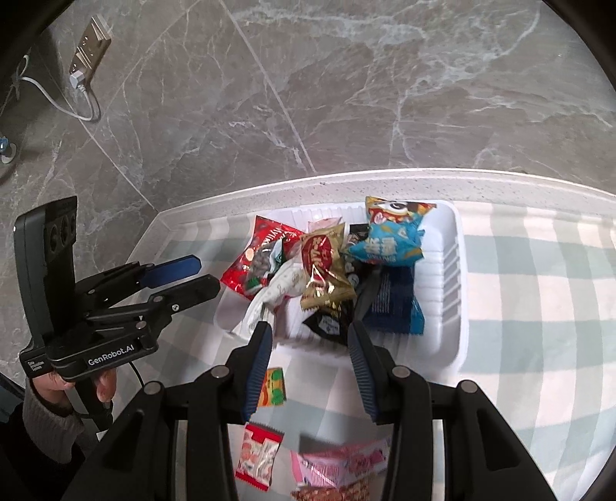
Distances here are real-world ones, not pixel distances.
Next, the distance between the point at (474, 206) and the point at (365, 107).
The distance is about 174 mm.
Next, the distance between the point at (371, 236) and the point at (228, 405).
The distance is about 168 mm.
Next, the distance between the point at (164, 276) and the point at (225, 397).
The distance is about 157 mm.
